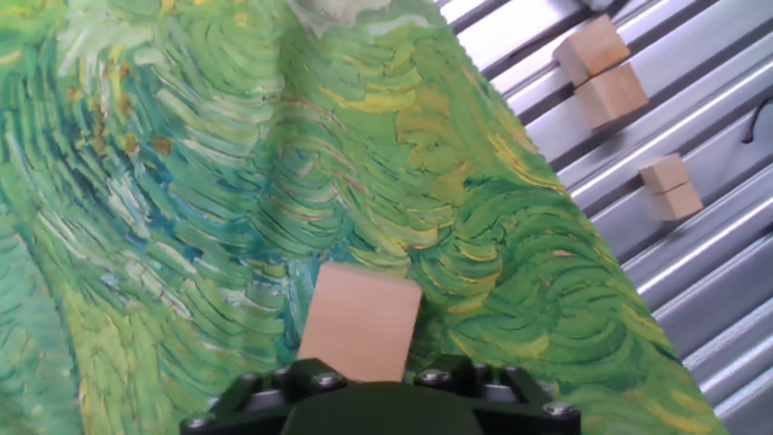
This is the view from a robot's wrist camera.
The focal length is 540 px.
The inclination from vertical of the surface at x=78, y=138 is 89 degrees.
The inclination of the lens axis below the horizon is 87 degrees.
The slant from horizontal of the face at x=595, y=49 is 5 degrees.
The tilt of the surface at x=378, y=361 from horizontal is 1 degree.
